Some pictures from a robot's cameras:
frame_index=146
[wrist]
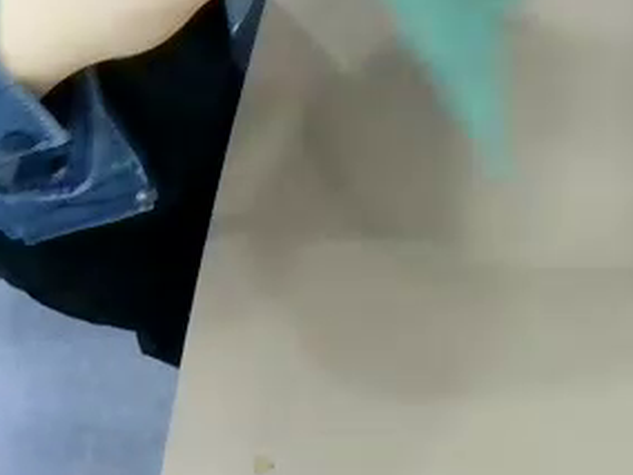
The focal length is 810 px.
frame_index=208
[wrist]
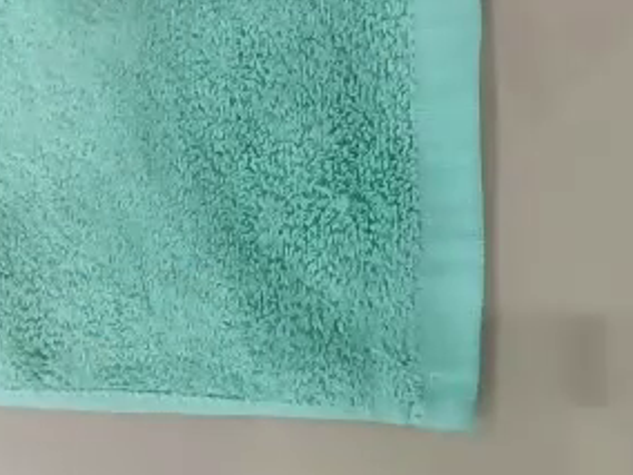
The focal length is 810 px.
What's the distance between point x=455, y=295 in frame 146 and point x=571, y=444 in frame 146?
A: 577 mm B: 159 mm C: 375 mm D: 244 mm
B: 159 mm
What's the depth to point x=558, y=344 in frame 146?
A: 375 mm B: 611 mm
B: 611 mm
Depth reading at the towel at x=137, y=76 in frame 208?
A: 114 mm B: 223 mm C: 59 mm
B: 223 mm
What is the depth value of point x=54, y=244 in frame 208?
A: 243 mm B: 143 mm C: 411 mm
A: 243 mm
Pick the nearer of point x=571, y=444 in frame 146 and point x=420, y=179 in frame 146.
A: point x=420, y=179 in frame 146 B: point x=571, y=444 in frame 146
B: point x=571, y=444 in frame 146
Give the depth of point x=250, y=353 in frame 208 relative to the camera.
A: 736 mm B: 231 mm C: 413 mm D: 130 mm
B: 231 mm
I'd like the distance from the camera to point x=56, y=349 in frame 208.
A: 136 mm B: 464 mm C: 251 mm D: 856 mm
C: 251 mm
